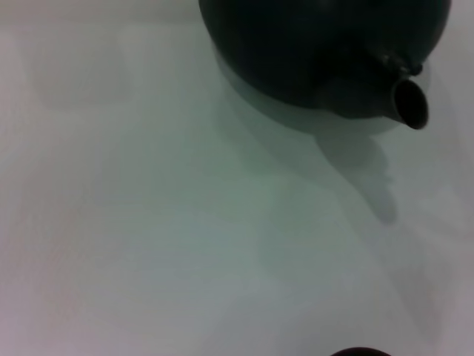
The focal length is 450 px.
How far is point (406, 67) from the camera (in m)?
0.18
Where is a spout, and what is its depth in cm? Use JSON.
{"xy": [409, 104], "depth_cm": 18.0}
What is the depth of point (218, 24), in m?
0.24
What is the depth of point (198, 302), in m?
0.21
